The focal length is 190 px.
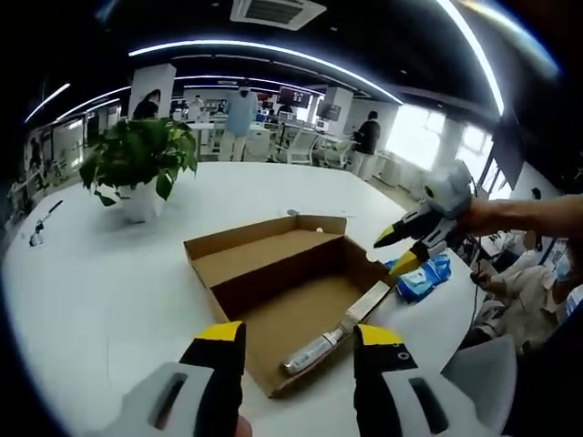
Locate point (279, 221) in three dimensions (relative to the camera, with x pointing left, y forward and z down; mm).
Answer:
(52, 472, -37)

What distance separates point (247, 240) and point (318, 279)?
0.590 ft

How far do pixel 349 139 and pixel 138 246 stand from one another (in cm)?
333.4

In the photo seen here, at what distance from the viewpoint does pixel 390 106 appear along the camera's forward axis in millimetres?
4076

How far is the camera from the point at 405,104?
368.2cm

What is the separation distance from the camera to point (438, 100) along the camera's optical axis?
2.663m

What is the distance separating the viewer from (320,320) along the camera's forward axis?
0.316 m

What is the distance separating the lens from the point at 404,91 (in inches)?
124.72

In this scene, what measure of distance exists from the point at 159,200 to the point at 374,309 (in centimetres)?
61.5

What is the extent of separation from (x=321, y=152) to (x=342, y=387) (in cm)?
335.3

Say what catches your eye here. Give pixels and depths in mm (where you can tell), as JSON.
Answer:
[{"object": "potted plant", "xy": [137, 169]}, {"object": "flat white carton", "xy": [366, 303], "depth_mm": 291}, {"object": "tube", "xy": [313, 350], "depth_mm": 241}, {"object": "blue packet", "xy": [424, 279], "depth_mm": 427}]

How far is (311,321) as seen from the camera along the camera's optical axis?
12.26 inches

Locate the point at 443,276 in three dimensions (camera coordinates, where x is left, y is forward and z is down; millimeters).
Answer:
(-441, 464, 123)

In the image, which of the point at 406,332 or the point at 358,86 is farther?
the point at 358,86

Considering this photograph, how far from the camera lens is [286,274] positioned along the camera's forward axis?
0.333 m

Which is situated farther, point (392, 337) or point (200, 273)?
point (200, 273)

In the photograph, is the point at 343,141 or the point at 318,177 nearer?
the point at 318,177

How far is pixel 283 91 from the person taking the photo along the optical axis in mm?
2481
